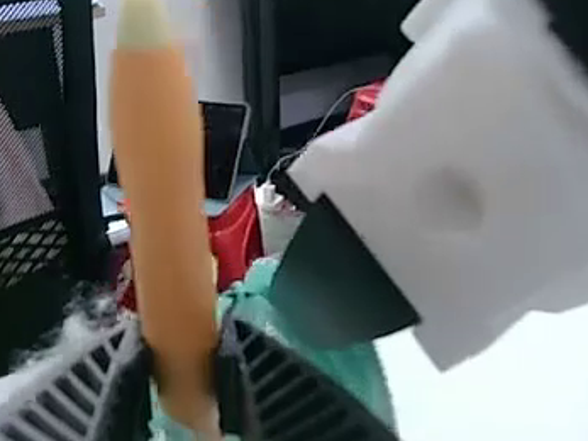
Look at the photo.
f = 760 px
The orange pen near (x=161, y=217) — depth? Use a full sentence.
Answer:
In this image, the depth of the orange pen near (x=161, y=217) is roughly 0.112 m.
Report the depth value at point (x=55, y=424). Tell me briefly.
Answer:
The distance between the lens and point (x=55, y=424) is 0.099 m.
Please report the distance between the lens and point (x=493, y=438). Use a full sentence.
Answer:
Relative to the camera, point (x=493, y=438) sits at a depth of 0.418 m.
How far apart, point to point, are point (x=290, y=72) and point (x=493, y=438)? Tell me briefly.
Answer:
The distance of point (x=290, y=72) from point (x=493, y=438) is about 1.791 m.
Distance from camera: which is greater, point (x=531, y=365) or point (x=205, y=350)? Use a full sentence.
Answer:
Between point (x=531, y=365) and point (x=205, y=350), the greater distance from the camera belongs to point (x=531, y=365).
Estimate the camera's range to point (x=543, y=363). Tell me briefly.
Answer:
Along the camera's viewing axis, point (x=543, y=363) is 0.476 m out.
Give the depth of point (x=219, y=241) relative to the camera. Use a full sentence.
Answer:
As far as I can tell, point (x=219, y=241) is 1.243 m from the camera.
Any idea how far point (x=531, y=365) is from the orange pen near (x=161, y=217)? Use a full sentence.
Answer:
The real-world distance between point (x=531, y=365) and the orange pen near (x=161, y=217) is approximately 0.404 m.
